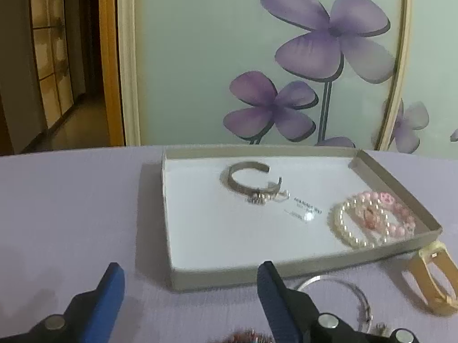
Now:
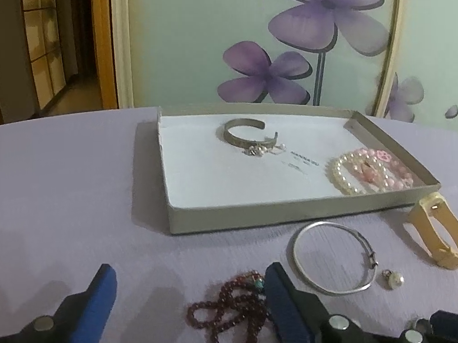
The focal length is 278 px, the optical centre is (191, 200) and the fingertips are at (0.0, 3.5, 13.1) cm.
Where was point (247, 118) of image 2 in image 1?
[252, 161]
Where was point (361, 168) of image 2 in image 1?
[363, 214]
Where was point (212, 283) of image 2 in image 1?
[211, 341]
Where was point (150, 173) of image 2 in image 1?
[153, 223]
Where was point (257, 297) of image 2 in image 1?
out of view
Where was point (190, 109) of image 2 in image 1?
[195, 151]
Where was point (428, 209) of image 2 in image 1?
[427, 259]
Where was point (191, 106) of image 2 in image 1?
[196, 147]
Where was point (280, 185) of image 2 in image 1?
[282, 237]
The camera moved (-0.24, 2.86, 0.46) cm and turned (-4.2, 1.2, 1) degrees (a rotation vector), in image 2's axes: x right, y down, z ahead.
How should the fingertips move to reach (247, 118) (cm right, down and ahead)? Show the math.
In image 1: (252, 161)
Lens distortion: too large to triangulate
Depth by eye ≈ 34.2 cm
Right of the camera ≈ 7.3 cm
Down from the camera ≈ -10.6 cm
From the fingertips = (right, down, depth) - fingertips = (7.3, -10.6, 34.2) - (0.0, 3.5, 13.1) = (7.3, -14.1, 21.1) cm
Between the fingers? no
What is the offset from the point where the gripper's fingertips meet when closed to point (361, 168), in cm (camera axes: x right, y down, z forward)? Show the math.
In image 1: (363, 214)
Lens distortion: too large to triangulate
Depth by eye ≈ 26.5 cm
Right of the camera ≈ 18.8 cm
Down from the camera ≈ -3.6 cm
From the fingertips = (right, down, depth) - fingertips = (18.8, -3.6, 26.5) - (0.0, 3.5, 13.1) = (18.8, -7.1, 13.4) cm
Between the fingers? no
